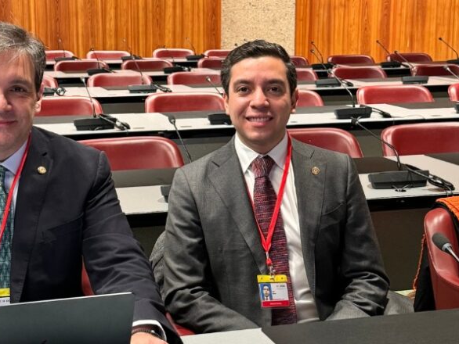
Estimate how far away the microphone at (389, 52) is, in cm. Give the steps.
Edges: (376, 39), (401, 65)
Actual size across the line of sight ≈ 42.7 cm
Size in pixels = √((401 − 376)² + (65 − 39)²) = 36 px
Focal length ≈ 800 px
Depth = focal length × actual size ÷ size in pixels = 800 × 42.7 ÷ 36 = 948.9 cm
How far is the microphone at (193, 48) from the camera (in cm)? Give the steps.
Edges: (185, 37), (202, 58)
Actual size across the line of sight ≈ 35.3 cm
Size in pixels = √((202 − 185)² + (58 − 37)²) = 27 px
Depth = focal length × actual size ÷ size in pixels = 800 × 35.3 ÷ 27 = 1045.9 cm
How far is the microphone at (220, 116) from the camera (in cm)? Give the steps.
Edges: (207, 75), (221, 124)
Actual size across the line of sight ≈ 31.2 cm
Size in pixels = √((221 − 207)² + (124 − 75)²) = 51 px
Depth = focal length × actual size ÷ size in pixels = 800 × 31.2 ÷ 51 = 489.4 cm
